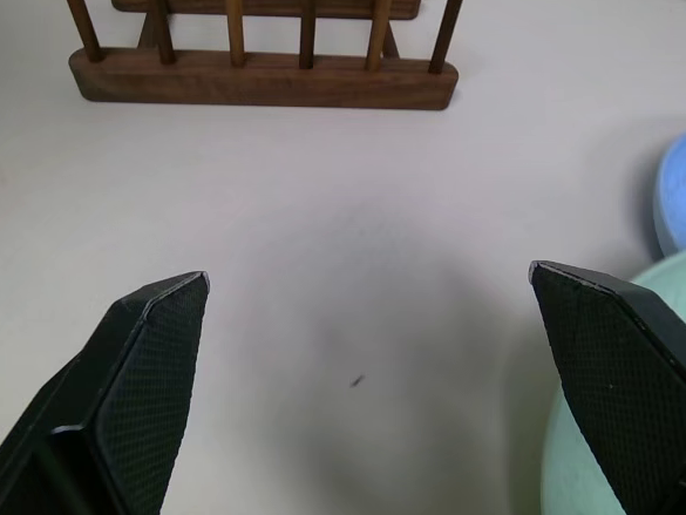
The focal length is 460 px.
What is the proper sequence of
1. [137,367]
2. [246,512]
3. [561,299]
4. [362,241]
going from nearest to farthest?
[137,367], [561,299], [246,512], [362,241]

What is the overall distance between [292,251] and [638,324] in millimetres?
155

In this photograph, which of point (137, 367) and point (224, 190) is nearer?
point (137, 367)

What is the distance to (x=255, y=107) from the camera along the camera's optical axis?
26.0cm

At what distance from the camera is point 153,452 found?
0.230ft

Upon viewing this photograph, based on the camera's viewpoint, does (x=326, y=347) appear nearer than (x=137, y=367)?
No

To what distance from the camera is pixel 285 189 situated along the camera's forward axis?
0.23 m

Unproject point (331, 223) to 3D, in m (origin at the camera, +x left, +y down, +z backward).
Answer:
(0.006, -0.016, -0.220)

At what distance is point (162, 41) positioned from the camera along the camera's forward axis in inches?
9.22

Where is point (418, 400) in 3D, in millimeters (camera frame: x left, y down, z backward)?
(-28, 54, -177)

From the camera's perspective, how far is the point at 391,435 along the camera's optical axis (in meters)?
0.17

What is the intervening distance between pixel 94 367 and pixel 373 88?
229 mm

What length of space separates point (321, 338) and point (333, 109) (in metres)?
0.14

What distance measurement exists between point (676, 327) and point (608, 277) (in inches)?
0.65

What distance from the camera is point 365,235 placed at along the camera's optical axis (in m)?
0.22

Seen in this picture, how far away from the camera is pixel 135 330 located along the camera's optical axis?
67 mm

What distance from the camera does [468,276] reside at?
0.692 ft

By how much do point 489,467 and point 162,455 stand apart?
0.13 metres

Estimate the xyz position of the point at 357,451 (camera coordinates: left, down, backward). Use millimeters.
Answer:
(-5, 68, -163)

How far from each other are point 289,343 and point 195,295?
0.310ft

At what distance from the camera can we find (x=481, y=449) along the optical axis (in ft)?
0.55

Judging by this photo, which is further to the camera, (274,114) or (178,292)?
(274,114)

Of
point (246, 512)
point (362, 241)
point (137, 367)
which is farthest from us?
point (362, 241)
